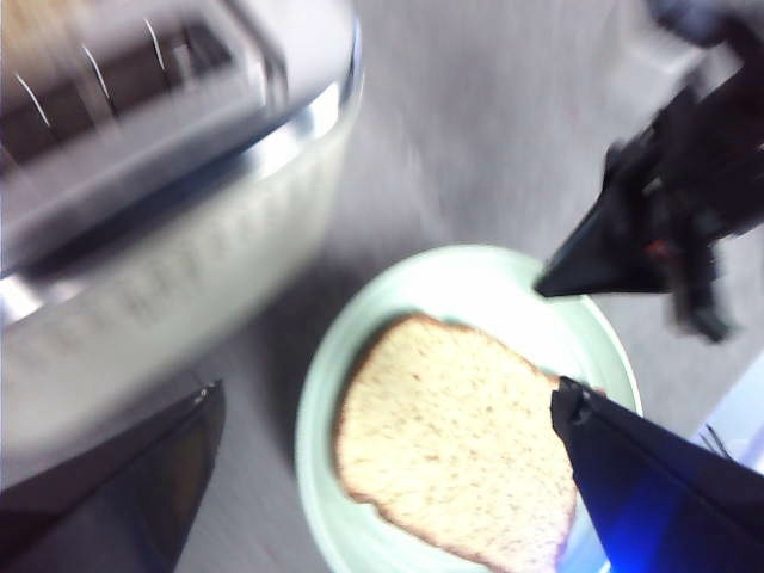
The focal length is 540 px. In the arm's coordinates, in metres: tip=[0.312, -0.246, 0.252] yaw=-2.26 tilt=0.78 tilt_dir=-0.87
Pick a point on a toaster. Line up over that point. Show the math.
Toaster: pixel (155, 216)
Going straight down, the gripper lands at: (325, 475)
Offset right in the picture ~ -0.078 m
Offset up in the picture ~ 0.076 m
Picture right, in the arm's axes = (cos(yaw), sin(yaw)) = (cos(-2.26), sin(-2.26)) = (-0.636, -0.772)
Picture up, in the arm's axes = (-sin(yaw), cos(yaw)) = (0.772, -0.636)
Move = offset right * picture right + offset up * picture up = -0.078 * (-0.636, -0.772) + 0.076 * (0.772, -0.636) = (0.108, 0.012) m
Goal = tip + move = (0.312, -0.246) + (0.108, 0.012) = (0.420, -0.234) m
Distance to move = sqrt(0.108**2 + 0.012**2) = 0.109 m
Lined up already (within 0.02 m)? 0.109 >= 0.02, so no
